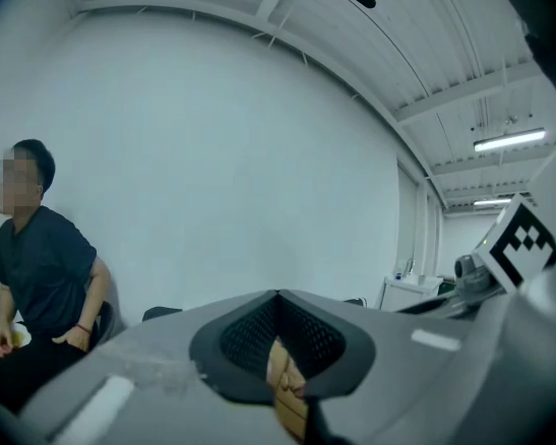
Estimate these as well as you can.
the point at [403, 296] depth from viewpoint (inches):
48.0
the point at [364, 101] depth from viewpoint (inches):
54.5
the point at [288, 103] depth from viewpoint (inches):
35.2
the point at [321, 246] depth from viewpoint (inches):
38.9
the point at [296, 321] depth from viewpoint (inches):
3.3
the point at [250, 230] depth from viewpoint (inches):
30.3
